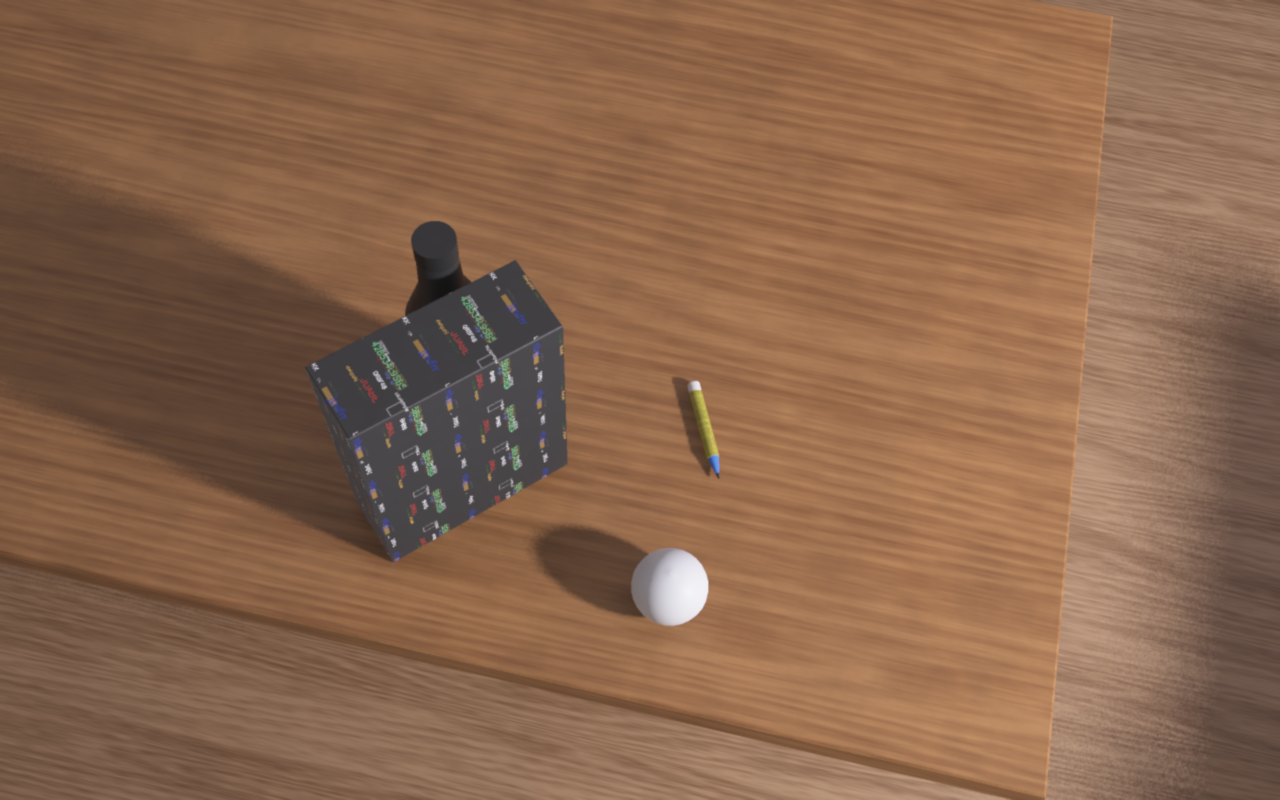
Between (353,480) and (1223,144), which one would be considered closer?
(353,480)

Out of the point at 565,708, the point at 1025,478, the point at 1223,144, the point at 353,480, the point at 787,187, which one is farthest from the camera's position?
the point at 1223,144

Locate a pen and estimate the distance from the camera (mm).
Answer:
(704, 425), 1088 mm

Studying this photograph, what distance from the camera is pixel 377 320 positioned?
1.135 meters

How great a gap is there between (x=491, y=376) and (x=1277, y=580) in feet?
4.202

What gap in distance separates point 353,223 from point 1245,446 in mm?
1269

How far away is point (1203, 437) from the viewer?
184.0cm

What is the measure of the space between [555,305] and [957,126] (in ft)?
1.358

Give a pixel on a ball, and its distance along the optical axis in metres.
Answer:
(669, 586), 0.977 metres

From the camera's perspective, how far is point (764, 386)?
44.01 inches

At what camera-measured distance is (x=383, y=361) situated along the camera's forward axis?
0.872 metres

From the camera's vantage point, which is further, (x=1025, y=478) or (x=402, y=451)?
(x=1025, y=478)

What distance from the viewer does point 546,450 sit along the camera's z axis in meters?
1.033

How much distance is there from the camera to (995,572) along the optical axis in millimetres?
1050

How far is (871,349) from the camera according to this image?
3.732 feet

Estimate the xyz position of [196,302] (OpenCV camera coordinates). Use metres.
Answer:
(-0.370, -0.081, 1.137)

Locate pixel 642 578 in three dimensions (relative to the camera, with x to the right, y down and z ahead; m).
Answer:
(0.002, 0.129, 0.988)

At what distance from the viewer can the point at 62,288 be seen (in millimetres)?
1139

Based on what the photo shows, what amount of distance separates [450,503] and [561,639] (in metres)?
0.131
